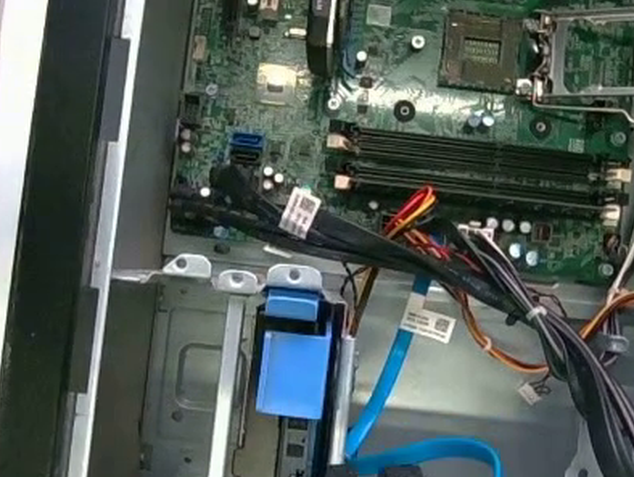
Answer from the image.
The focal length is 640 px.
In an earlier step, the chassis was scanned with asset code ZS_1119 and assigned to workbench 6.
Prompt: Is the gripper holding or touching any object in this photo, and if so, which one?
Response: No gripper is visible in the photo, and nothing is seen being held.

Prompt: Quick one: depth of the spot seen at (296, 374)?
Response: 8.0 inches

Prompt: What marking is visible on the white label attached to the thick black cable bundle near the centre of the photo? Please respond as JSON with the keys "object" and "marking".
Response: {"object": "white label", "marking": "dark printed markings"}

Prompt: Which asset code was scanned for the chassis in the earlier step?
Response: ZS_1119

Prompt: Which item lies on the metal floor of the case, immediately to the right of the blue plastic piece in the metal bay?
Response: A flat blue cable

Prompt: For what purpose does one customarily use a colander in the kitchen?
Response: A colander is used to drain liquid from food, such as cooked pasta or washed vegetables.

